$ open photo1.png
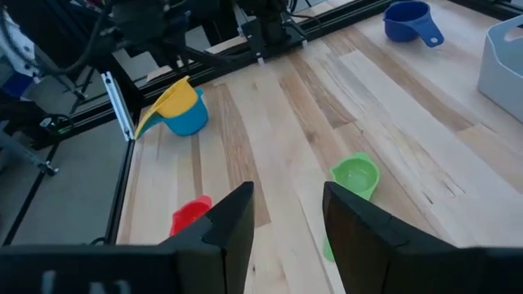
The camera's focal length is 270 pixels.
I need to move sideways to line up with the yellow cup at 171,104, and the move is 177 millimeters to the left.
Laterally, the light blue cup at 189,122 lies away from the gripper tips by 151 millimeters to the left.
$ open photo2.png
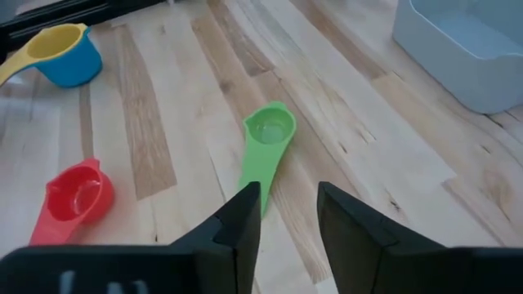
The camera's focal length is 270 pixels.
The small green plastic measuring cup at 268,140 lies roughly 185 millimeters from the fingertips.
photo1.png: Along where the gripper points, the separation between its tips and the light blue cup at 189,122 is 373 millimeters.
